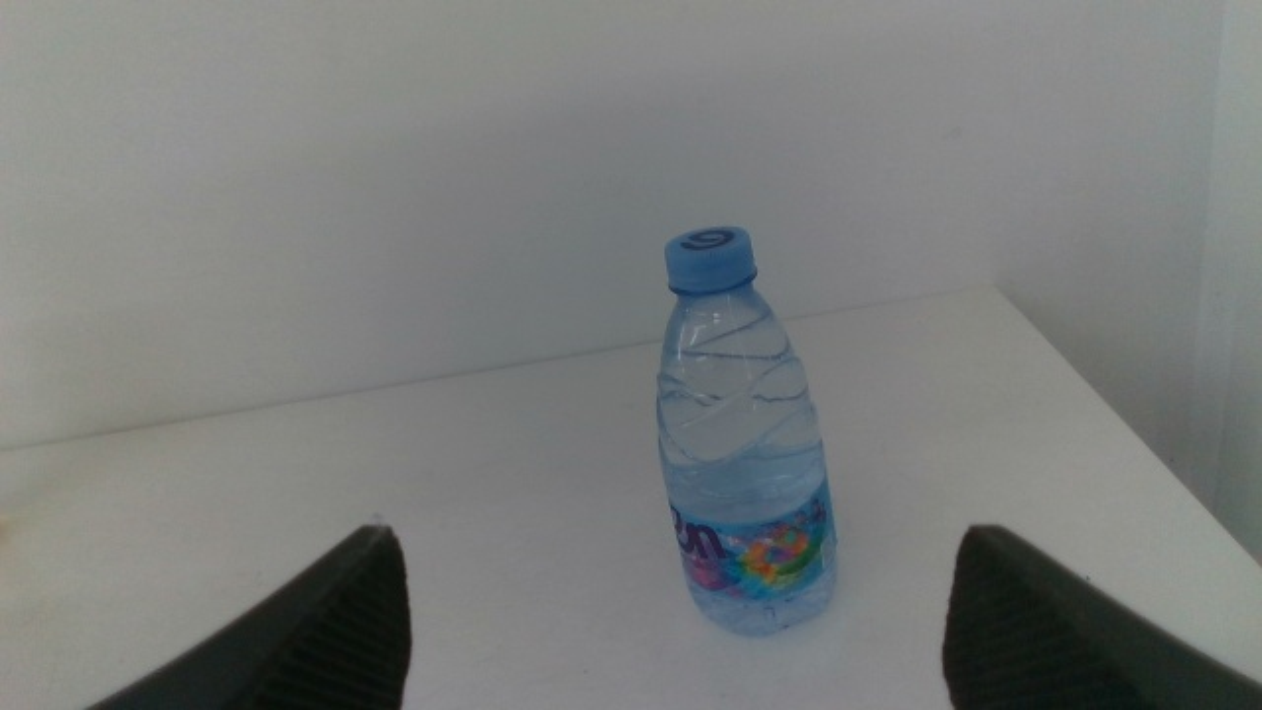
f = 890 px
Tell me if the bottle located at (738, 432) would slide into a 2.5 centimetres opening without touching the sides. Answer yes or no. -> no
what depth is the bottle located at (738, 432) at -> Somewhere near 13.1 inches.
